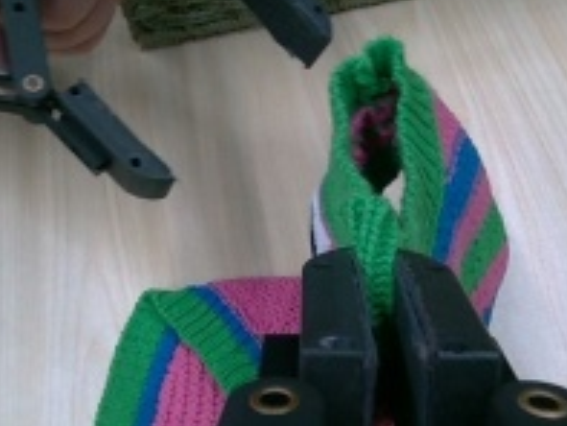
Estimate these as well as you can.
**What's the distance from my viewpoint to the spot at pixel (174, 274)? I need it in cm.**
28.2

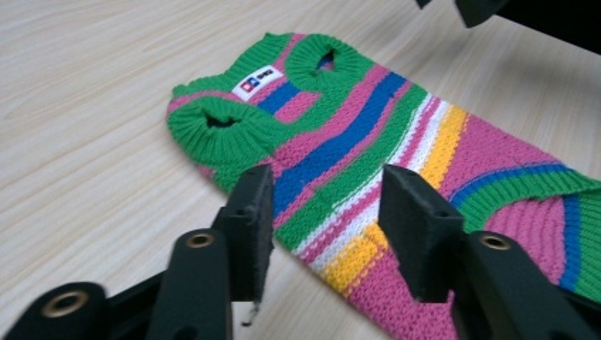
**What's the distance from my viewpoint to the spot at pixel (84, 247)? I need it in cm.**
15.1

